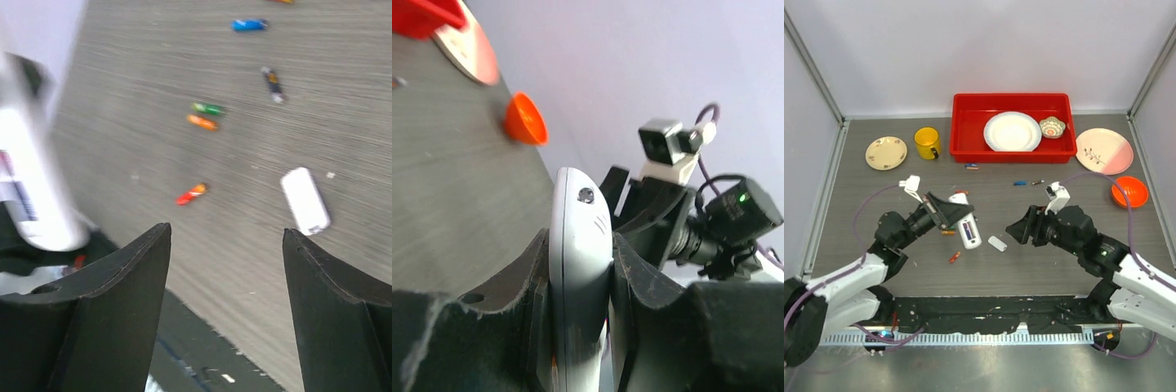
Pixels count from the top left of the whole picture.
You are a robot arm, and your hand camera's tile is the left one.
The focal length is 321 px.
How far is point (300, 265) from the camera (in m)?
0.113
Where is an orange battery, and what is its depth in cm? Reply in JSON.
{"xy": [202, 122], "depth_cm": 36.3}
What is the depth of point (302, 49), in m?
0.306
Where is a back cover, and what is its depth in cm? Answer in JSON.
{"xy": [305, 201], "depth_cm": 28.4}
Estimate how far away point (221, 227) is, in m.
0.344
